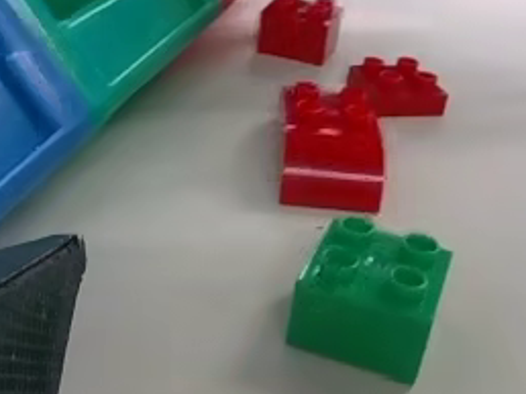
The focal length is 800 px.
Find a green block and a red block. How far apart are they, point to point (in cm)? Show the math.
Green block: at (370, 286), depth ≈ 18.6 cm
Red block: at (402, 90), depth ≈ 32.1 cm
Offset in the image plane ≈ 7.1 cm
Depth offset = 32.1 - 18.6 = 13.5 cm
Straight-line distance = √(offset in the image plane² + depth offset²) = √(7.1² + 13.5²) = 15.3 cm
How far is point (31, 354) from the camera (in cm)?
8.3
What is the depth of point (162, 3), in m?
0.28
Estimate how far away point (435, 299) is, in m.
0.18
